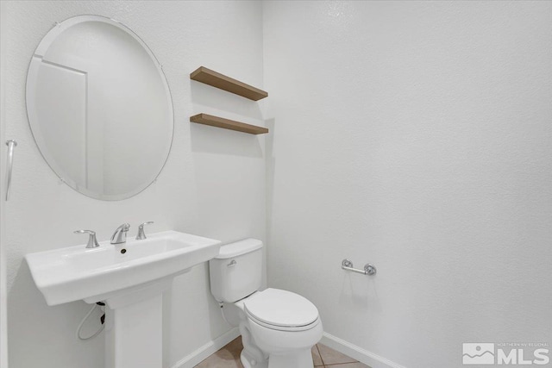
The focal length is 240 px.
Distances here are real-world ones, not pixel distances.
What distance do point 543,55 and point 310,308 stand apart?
1.60 m

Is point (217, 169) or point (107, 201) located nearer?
point (107, 201)

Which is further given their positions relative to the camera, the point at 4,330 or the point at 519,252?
the point at 519,252

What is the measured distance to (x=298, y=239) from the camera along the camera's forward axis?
1.86 meters

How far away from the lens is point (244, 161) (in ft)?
6.17

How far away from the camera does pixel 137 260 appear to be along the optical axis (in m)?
0.90

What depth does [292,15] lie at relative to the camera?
1867 millimetres

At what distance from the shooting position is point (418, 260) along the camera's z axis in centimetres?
136

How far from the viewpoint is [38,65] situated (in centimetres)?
103

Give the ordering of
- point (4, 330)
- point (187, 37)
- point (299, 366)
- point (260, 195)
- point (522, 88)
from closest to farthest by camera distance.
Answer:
point (4, 330) < point (522, 88) < point (299, 366) < point (187, 37) < point (260, 195)

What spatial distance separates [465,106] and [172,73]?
1601 millimetres

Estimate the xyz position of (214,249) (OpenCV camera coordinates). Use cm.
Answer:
(-29, 31, 116)

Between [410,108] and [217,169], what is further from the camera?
[217,169]

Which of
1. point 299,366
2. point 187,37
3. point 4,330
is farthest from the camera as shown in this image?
point 187,37

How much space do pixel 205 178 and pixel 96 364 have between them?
107 cm

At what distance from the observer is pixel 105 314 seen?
42.8 inches

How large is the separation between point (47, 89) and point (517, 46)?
2.09 m

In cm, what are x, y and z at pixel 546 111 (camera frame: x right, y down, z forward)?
(117, -31, 106)

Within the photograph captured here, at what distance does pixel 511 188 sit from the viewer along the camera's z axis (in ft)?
3.71

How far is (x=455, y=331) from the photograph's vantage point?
1265 mm

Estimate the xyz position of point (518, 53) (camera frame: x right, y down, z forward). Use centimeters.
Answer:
(110, -59, 111)

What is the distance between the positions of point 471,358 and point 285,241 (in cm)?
123

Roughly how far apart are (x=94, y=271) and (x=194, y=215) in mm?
758
